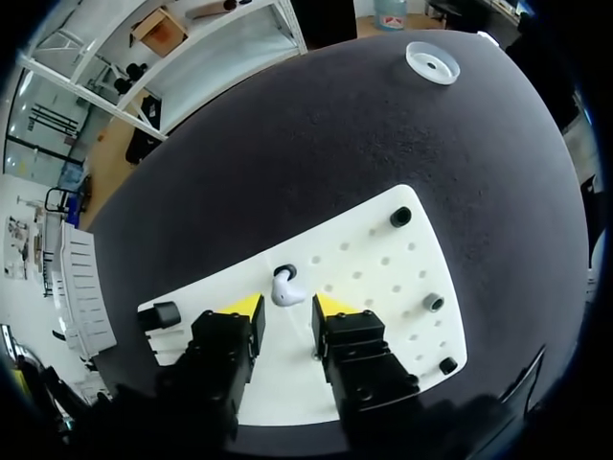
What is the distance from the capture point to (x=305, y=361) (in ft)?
0.401

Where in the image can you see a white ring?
(433, 62)

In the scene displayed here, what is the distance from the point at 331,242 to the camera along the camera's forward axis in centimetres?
12.9

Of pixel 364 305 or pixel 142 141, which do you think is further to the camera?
pixel 142 141

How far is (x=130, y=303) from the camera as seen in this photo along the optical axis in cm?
18.7

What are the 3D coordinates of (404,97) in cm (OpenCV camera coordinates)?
(9.7, -11.2, 13.4)

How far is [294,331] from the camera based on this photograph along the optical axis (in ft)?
0.418

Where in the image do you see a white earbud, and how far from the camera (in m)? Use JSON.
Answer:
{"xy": [285, 290], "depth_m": 0.101}

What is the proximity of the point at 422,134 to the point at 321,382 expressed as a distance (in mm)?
208

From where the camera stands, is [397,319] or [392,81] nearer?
[397,319]

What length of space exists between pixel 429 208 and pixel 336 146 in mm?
83

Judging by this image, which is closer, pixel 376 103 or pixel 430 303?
pixel 430 303

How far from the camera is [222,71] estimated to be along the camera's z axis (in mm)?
1020

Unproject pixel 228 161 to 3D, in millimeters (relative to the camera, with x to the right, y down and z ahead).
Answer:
(-58, -55, 166)

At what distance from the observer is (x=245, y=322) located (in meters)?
0.083

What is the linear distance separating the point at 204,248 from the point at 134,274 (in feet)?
0.429

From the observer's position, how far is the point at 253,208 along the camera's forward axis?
0.504ft

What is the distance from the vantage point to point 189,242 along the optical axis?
16.6 centimetres

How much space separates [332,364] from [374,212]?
9.5 centimetres
